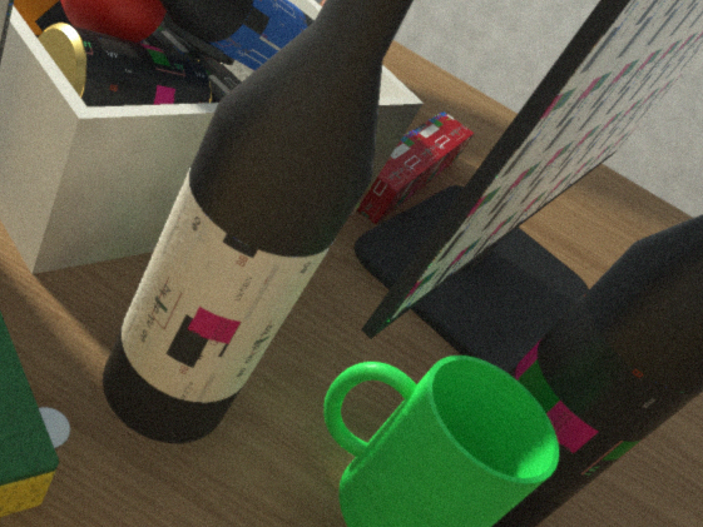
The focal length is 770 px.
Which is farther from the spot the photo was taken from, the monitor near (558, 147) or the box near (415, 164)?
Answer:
The box
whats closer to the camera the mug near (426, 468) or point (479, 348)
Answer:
The mug near (426, 468)
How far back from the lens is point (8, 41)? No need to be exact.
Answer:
43 cm
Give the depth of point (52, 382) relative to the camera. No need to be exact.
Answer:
41 cm
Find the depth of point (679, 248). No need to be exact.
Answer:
39 cm
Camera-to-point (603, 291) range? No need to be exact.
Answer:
42 cm
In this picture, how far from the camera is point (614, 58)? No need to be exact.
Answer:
41 cm
